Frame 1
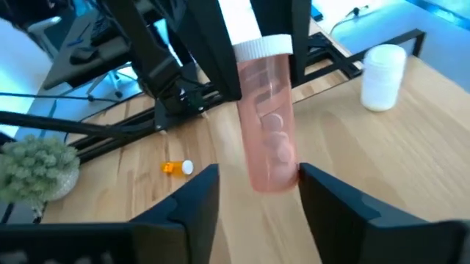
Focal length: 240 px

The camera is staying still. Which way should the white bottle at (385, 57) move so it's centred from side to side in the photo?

Left

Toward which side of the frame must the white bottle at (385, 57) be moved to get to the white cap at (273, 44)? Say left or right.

Left

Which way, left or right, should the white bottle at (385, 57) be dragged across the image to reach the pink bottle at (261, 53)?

Left

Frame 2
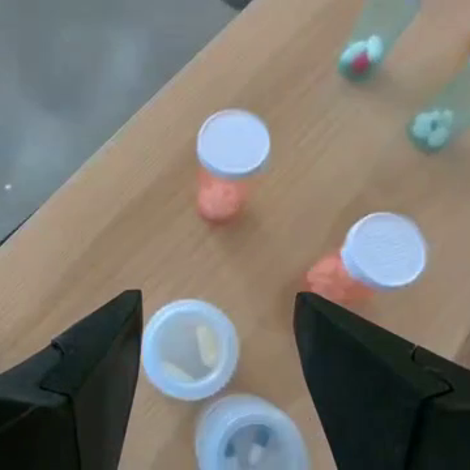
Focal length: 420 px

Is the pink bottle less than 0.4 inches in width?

No

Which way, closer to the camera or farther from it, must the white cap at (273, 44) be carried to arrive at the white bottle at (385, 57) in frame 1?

Farther

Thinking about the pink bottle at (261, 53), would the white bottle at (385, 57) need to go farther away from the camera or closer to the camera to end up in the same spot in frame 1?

Closer

